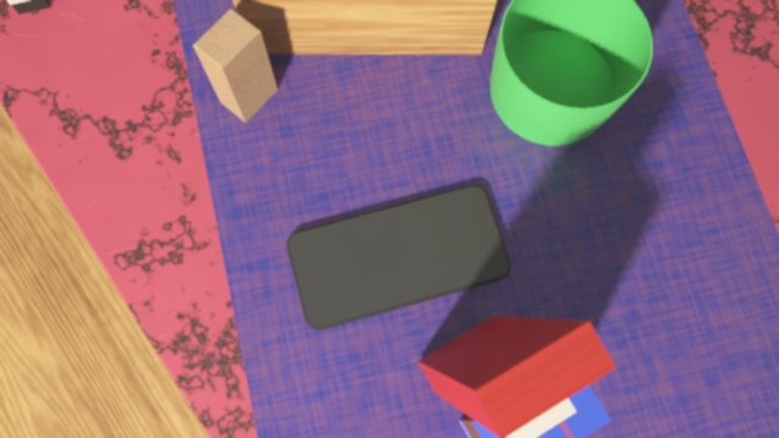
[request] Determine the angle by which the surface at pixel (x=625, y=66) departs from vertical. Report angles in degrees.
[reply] approx. 4 deg
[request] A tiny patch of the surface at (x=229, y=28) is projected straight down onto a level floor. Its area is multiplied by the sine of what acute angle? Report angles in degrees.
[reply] approx. 90 deg
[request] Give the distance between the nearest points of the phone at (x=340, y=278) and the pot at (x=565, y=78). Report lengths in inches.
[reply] approx. 2 inches
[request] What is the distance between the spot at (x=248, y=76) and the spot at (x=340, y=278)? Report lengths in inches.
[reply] approx. 6 inches
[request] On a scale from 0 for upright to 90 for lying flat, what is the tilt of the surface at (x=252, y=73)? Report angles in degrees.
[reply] approx. 0 deg
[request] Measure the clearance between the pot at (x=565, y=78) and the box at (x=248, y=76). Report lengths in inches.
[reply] approx. 6 inches
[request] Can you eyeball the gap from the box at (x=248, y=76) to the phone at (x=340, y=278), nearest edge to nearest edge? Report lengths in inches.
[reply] approx. 4 inches
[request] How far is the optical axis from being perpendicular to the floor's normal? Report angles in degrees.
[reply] approx. 74 deg
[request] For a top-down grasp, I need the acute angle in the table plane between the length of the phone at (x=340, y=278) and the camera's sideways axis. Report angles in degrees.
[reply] approx. 16 deg
